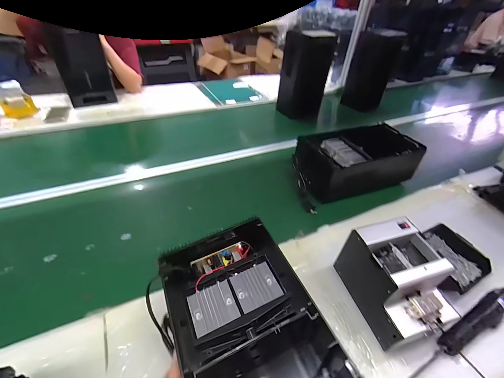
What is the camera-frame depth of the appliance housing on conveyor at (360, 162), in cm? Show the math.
Edge pixels: (294, 168), (426, 146)
Physical size across the view ≈ 42.5 cm
Apparent size = √((426 - 294)² + (168 - 146)²) = 134 px
Focal length ≈ 250 px
Depth = focal length × physical size / apparent size = 250 × 42.5 / 134 = 79.3 cm
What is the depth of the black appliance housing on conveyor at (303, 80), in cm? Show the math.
Edge pixels: (312, 30), (298, 119)
Physical size across the view ≈ 42.2 cm
Apparent size = √((312 - 298)² + (119 - 30)²) = 90 px
Depth = focal length × physical size / apparent size = 250 × 42.2 / 90 = 117.2 cm
